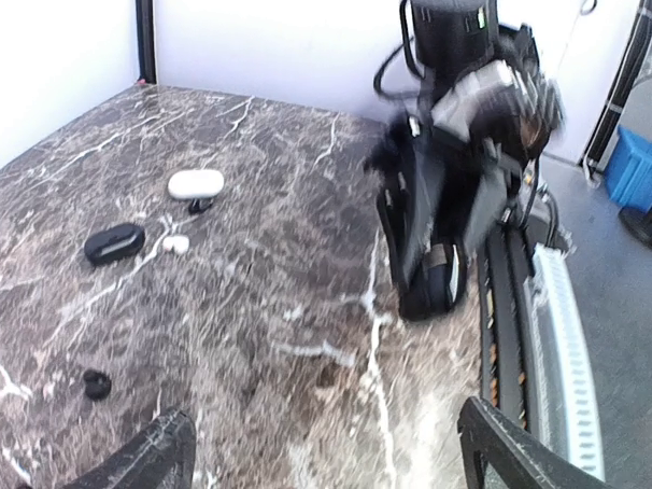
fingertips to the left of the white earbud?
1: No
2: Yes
1
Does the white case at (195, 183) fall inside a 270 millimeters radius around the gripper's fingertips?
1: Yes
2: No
2
